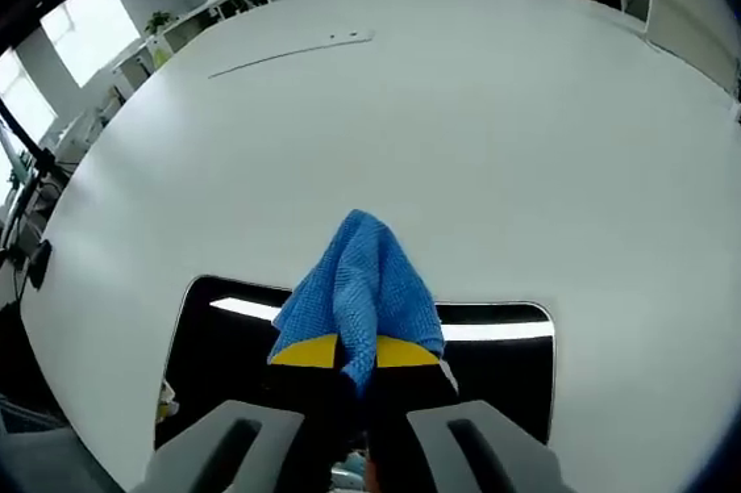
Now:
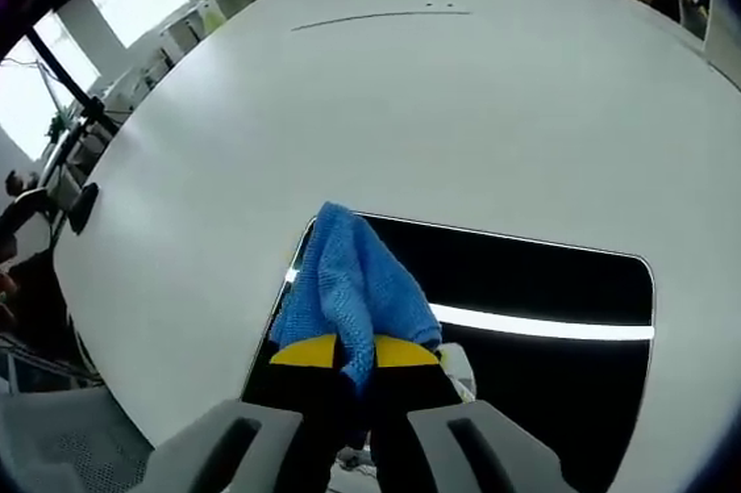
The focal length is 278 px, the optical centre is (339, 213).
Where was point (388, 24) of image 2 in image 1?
[300, 61]
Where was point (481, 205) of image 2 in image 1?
hidden
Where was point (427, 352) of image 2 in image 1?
on the gripper
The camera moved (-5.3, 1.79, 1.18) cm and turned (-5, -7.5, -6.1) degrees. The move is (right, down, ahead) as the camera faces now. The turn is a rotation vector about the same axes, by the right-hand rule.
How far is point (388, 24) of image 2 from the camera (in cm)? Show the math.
Same point in image 1: (300, 61)
Lens distortion: too large to triangulate
Estimated depth: about 31.0 cm
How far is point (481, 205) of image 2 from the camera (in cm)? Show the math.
Same point in image 1: hidden, so can't triangulate
Estimated depth: about 14.9 cm
